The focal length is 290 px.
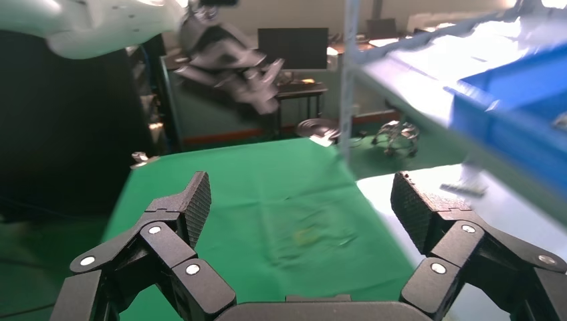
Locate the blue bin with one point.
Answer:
(515,106)

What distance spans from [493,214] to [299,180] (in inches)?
21.32

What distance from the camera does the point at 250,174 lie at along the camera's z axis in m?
0.869

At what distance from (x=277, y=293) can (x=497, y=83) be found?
0.495 m

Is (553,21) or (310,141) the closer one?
(553,21)

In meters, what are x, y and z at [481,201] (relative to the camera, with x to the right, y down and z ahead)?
(0.572, 0.110, 0.843)

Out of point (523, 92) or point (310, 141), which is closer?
point (523, 92)

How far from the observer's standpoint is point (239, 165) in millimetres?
908

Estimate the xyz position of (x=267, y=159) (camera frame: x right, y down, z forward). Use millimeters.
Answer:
(-59, -14, 937)

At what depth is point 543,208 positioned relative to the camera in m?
0.315

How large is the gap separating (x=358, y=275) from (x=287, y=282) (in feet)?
0.447

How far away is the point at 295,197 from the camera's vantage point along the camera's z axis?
2.532 ft

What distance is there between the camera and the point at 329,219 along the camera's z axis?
69.5 centimetres

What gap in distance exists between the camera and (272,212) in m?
0.720

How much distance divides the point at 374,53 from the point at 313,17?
224.7 centimetres

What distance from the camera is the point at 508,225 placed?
0.770m

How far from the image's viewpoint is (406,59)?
0.672m

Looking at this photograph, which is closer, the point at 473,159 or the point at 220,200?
the point at 473,159
